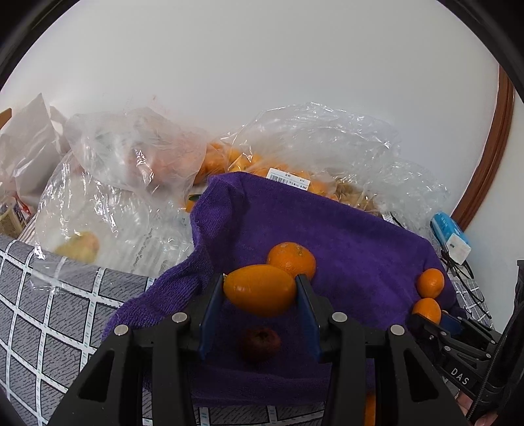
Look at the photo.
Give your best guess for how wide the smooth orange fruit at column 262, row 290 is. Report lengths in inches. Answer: 1.5 inches.
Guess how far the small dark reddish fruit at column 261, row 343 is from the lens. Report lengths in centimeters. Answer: 10.4 centimeters.
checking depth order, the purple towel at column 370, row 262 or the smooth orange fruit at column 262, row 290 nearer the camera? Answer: The smooth orange fruit.
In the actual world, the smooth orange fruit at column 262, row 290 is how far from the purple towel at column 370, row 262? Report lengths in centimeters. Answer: 18.2 centimeters.
